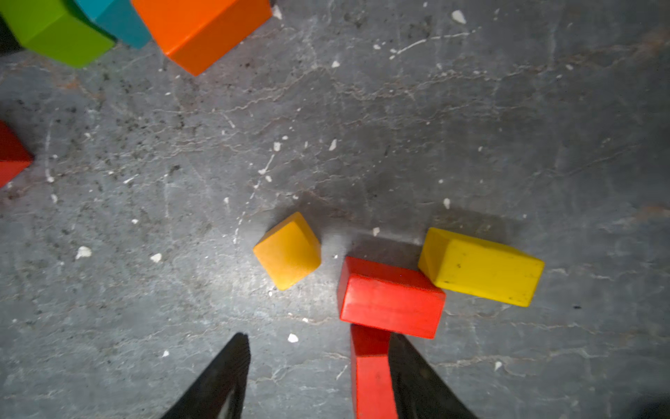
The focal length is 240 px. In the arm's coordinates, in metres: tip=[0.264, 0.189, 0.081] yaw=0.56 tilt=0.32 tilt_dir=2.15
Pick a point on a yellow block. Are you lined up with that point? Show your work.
Yellow block: pixel (475, 266)
Where the gripper would land: (327, 270)
Error right in the image ≈ 0.087 m
Error up in the image ≈ 0.014 m
Image right, in the arm's axes = (cos(yaw), sin(yaw)) = (cos(0.56), sin(0.56)) = (0.847, 0.531)
Image up, in the arm's axes = (-sin(yaw), cos(yaw)) = (-0.531, 0.847)
Move = error right * image right + error up * image up = 0.087 * (0.847, 0.531) + 0.014 * (-0.531, 0.847) = (0.066, 0.058) m
Goal = tip + move = (0.264, 0.189) + (0.066, 0.058) = (0.330, 0.247) m
Length of the move = sqrt(0.066^2 + 0.058^2) = 0.088 m
Lined up (within 0.02 m)? 0.088 >= 0.02, so no
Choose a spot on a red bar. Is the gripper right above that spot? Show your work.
Red bar: pixel (387, 297)
Where the gripper would land: (327, 270)
Error right in the image ≈ 0.036 m
Error up in the image ≈ -0.003 m
Image right, in the arm's axes = (cos(yaw), sin(yaw)) = (cos(0.56), sin(0.56)) = (0.847, 0.531)
Image up, in the arm's axes = (-sin(yaw), cos(yaw)) = (-0.531, 0.847)
Move = error right * image right + error up * image up = 0.036 * (0.847, 0.531) + (-0.003) * (-0.531, 0.847) = (0.032, 0.017) m
Goal = tip + move = (0.264, 0.189) + (0.032, 0.017) = (0.296, 0.206) m
Length of the move = sqrt(0.032^2 + 0.017^2) = 0.036 m
Lined up (within 0.02 m)? 0.036 >= 0.02, so no
